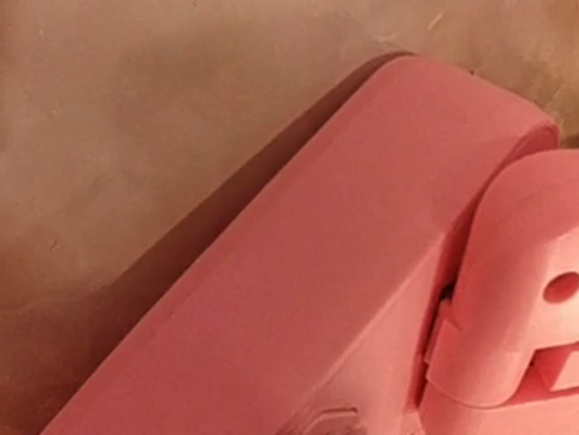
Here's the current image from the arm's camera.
By my estimate, pixel (254, 356) is 3 inches from the camera.
Looking through the camera, pixel (374, 332) is about 3 inches away.
The depth of pixel (550, 125) is 4 inches.
The distance from the camera to pixel (514, 389) is 3 inches.
Pixel (280, 242) lies at roughly 4 inches from the camera.
The camera is separated from pixel (66, 133) by 3 inches.
Pixel (455, 137) sits 4 inches from the camera.
